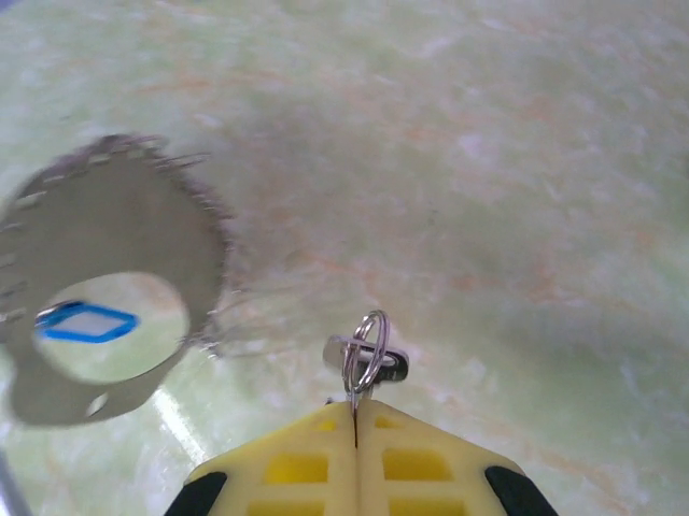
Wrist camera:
How long would a straight line from the surface at (634, 89) to the surface at (151, 469) be?
Answer:
I get 43.2 centimetres.
Which is closer to the camera if you compare the surface at (151, 469) and the surface at (589, 59)?
Answer:
The surface at (151, 469), I think.
the depth at the surface at (533, 157)?
Answer:
Maybe 30.1 centimetres.
Tell me how far into the scene the surface at (634, 89) sits, measured from the camera.
Answer:
30.6 centimetres or so.
What distance is there between the surface at (533, 157) and the surface at (635, 178)?
Answer:
About 6.8 centimetres apart.
Could you estimate how far the surface at (648, 171) is from the camera?
Answer:
It's roughly 28.5 centimetres from the lens.
Give an estimate of the distance between the surface at (589, 59) and the surface at (648, 171).
Answer:
Estimated: 10.2 centimetres.
The surface at (378, 254): more than 38 centimetres from the lens or not? Answer yes or no.
Answer:
No.
